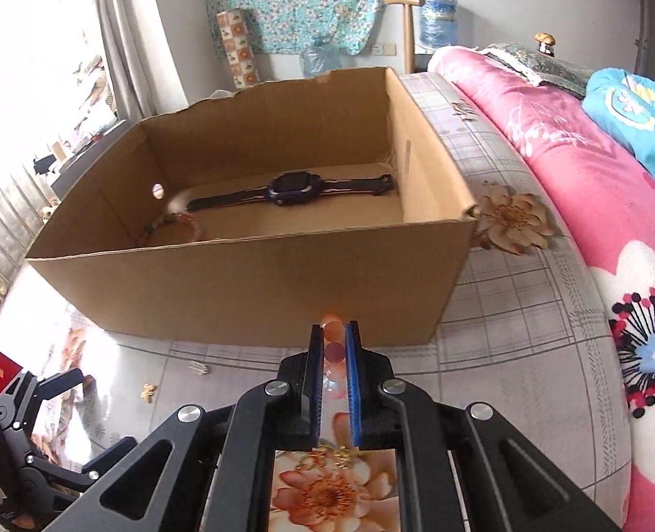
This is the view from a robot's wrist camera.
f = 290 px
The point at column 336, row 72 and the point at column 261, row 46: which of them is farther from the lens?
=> point at column 261, row 46
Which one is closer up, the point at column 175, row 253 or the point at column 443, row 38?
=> point at column 175, row 253
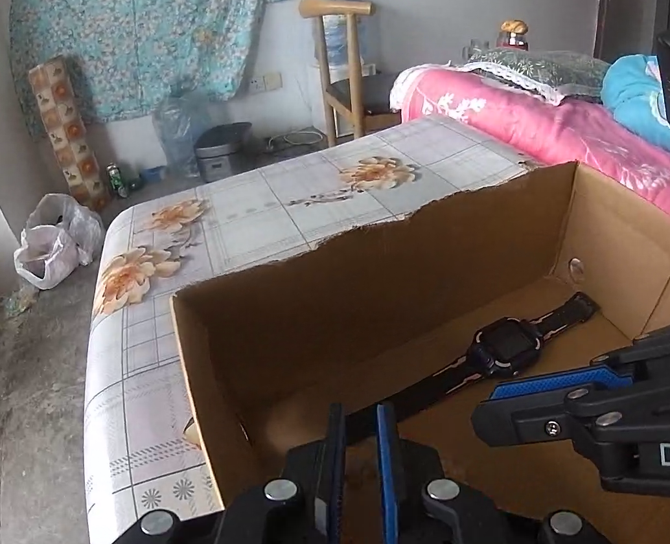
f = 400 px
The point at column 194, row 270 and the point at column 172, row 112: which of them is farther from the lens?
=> point at column 172, row 112
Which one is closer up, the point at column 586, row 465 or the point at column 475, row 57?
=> point at column 586, row 465
